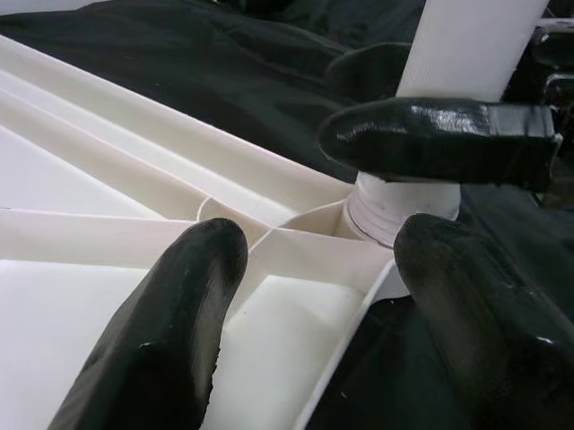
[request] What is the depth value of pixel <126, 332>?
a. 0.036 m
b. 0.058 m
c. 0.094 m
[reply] b
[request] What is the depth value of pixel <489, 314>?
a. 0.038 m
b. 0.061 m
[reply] b
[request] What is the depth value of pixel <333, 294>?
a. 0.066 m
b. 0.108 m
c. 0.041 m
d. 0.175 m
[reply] d
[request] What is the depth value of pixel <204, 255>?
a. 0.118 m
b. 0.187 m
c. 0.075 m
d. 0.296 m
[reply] c
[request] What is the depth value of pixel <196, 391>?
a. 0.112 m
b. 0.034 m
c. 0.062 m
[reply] c
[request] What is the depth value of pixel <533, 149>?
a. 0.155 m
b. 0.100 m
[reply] b
